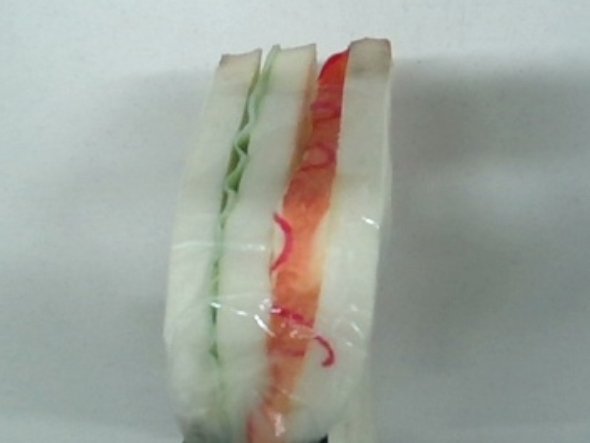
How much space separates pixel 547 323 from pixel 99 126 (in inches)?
7.44

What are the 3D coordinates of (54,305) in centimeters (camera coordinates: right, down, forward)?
(-9.7, 3.4, 26.5)

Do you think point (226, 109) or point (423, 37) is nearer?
point (226, 109)

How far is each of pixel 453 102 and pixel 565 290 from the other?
0.09 m

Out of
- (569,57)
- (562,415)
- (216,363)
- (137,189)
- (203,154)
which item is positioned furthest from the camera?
(562,415)

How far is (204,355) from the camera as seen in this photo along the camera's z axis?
13.7cm

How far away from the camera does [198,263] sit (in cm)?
14.7

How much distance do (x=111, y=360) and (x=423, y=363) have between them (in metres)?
0.13

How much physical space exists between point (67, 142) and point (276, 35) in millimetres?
87

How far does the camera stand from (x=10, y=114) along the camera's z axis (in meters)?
0.24

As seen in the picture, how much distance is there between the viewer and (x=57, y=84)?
234 millimetres

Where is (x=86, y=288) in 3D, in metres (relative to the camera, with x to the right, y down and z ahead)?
(-0.083, 0.027, 0.262)

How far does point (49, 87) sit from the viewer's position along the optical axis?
9.25 inches

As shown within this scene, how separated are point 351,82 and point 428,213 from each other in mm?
87

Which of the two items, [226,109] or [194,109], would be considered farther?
[194,109]

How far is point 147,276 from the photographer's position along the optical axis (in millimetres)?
258

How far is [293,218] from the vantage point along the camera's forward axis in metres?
0.15

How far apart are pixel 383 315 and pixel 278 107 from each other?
118 millimetres

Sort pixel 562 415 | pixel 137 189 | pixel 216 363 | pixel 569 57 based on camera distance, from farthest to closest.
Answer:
pixel 562 415 → pixel 137 189 → pixel 569 57 → pixel 216 363

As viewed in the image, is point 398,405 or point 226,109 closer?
point 226,109

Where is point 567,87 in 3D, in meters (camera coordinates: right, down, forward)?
(0.096, -0.047, 0.225)

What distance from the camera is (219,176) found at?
160 millimetres

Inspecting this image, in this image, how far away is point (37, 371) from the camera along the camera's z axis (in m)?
0.28
